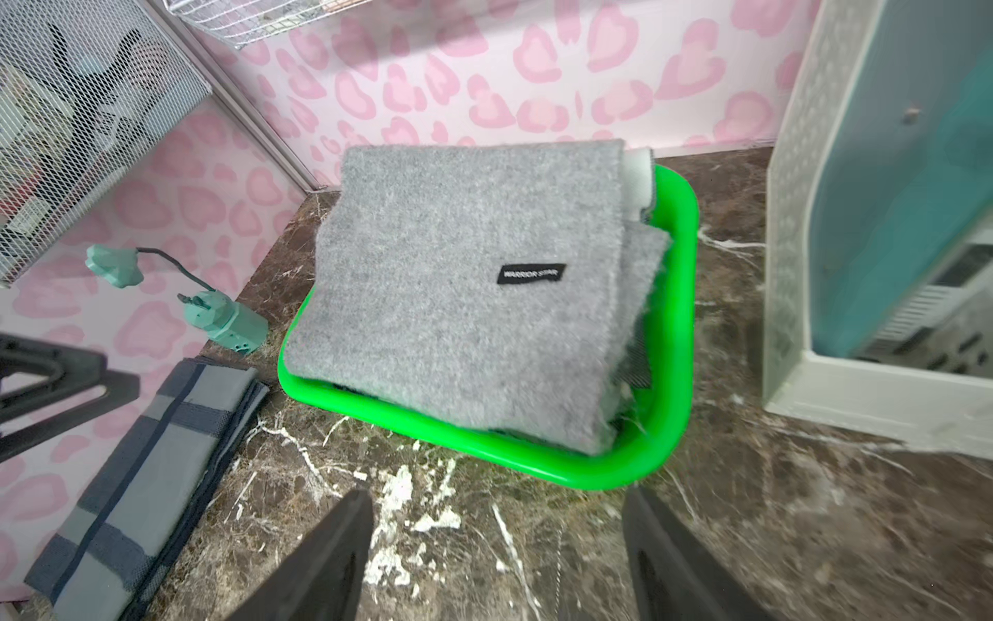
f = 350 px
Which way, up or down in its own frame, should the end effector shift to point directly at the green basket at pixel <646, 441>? down
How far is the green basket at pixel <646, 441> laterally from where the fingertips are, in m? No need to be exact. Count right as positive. 0.09
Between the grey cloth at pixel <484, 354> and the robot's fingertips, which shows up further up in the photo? the grey cloth at pixel <484, 354>
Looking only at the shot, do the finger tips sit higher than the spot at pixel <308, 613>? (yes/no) yes
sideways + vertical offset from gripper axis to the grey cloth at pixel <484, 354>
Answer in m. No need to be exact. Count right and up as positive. (-0.01, -0.04)
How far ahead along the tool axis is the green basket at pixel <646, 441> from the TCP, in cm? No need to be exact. 9
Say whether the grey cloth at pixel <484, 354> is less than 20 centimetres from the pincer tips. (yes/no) yes
